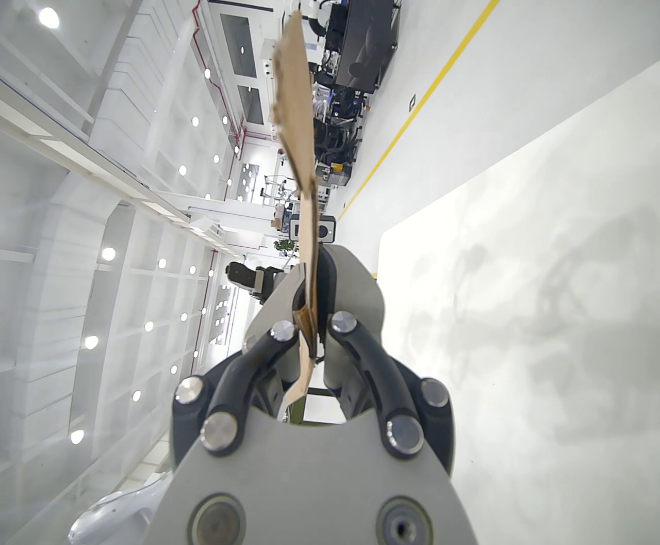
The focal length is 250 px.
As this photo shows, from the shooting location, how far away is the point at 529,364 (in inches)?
9.89

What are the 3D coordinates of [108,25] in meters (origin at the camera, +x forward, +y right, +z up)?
(3.229, -3.241, 3.491)

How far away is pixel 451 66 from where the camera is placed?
5.279 ft

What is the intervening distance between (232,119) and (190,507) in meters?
8.665

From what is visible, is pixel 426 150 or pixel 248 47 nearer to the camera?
pixel 426 150

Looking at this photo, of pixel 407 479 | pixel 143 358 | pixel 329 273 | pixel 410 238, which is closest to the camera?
pixel 407 479

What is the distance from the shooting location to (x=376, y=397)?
66mm

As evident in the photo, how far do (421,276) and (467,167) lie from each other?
1.168 m

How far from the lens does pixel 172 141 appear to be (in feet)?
16.608

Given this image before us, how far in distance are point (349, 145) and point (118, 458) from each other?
7.155 metres

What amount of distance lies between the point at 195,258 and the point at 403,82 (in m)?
6.663

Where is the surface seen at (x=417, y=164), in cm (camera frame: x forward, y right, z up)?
(191.9, 75.5, 73.8)

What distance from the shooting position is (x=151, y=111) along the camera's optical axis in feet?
13.570

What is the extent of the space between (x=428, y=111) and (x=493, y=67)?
0.688 metres

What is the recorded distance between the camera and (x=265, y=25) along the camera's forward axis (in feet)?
16.979

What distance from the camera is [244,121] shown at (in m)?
7.450

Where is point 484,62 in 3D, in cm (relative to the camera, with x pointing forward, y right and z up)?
(128.4, 92.3, 110.6)

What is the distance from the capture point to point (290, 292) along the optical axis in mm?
105

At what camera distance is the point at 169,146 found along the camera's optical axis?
196.21 inches

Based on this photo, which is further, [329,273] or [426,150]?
[426,150]

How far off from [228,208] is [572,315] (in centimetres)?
573.5

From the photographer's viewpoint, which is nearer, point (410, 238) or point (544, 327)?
point (544, 327)

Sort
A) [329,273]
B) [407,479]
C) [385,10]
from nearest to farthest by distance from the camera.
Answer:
1. [407,479]
2. [329,273]
3. [385,10]
